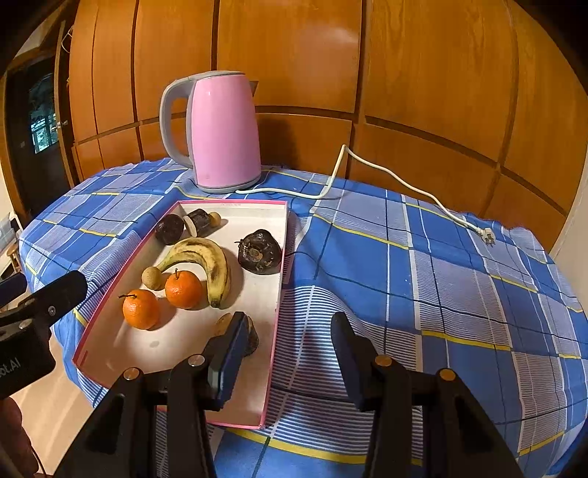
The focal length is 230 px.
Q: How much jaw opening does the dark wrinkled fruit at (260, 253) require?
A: 4.8 centimeters.
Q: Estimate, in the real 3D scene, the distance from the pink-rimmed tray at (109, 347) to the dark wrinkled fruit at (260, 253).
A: 19.8 centimeters.
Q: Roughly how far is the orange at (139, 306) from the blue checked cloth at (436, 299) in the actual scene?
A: 34.0 centimeters.
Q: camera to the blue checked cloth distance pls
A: 24.8 centimeters.
